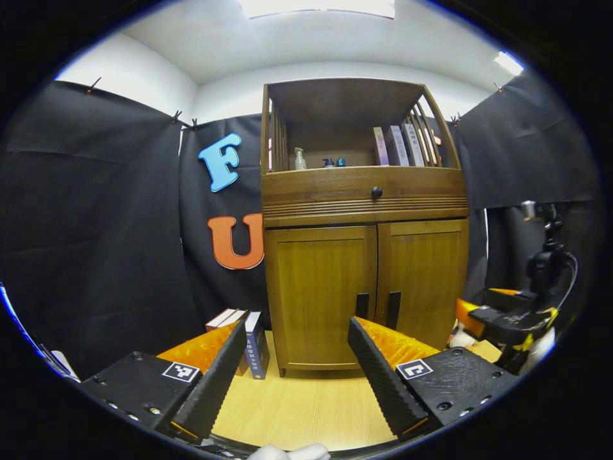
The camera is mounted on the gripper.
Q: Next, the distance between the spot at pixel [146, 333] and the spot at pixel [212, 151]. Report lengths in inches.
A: 42.5 inches
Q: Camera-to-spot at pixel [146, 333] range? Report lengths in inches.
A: Around 22.4 inches.
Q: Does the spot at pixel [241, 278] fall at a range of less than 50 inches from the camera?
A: Yes
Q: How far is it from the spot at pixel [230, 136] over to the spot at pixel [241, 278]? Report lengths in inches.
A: About 33.4 inches, straight-line.
